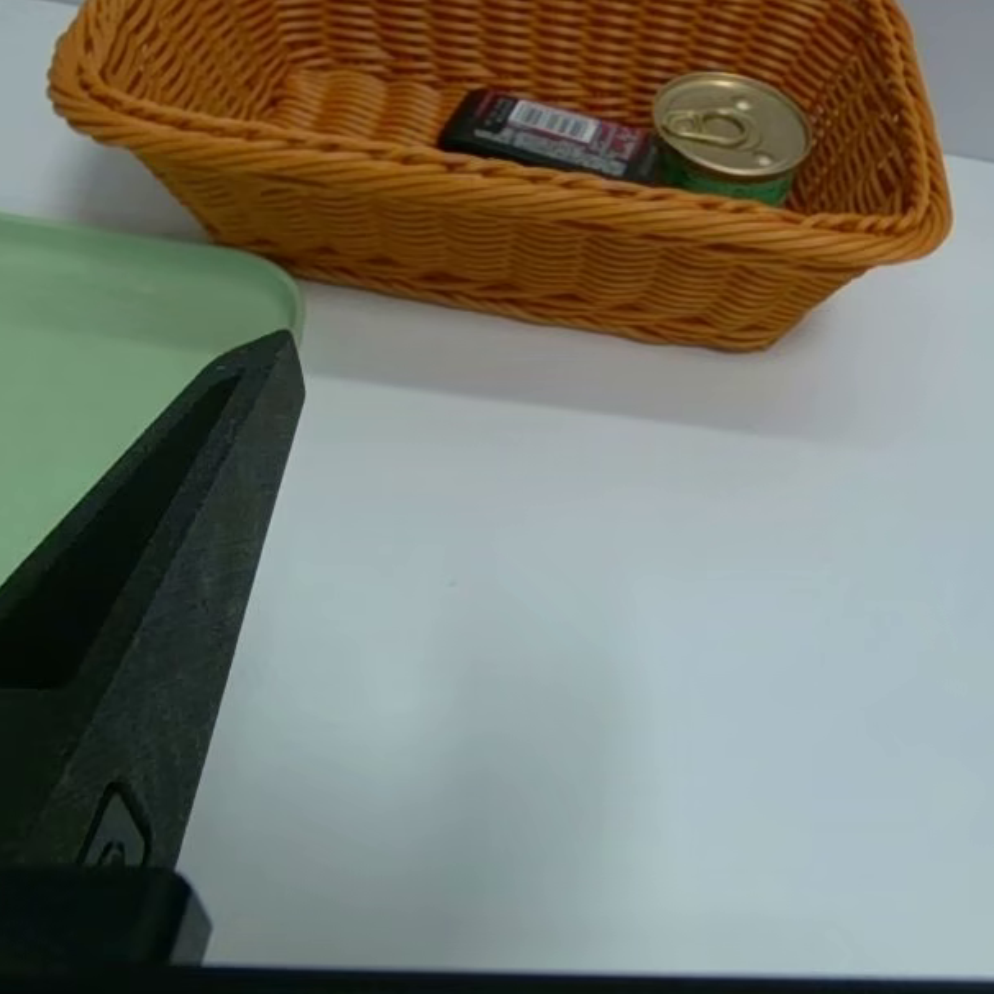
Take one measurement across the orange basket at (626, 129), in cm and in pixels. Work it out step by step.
Physical size ≈ 29.3 cm
Edges: (72, 23), (945, 191)
Apparent size = sqrt((945 - 72)^2 + (191 - 23)^2) = 889 px
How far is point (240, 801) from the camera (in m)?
0.277
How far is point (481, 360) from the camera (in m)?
0.393
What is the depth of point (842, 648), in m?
0.339
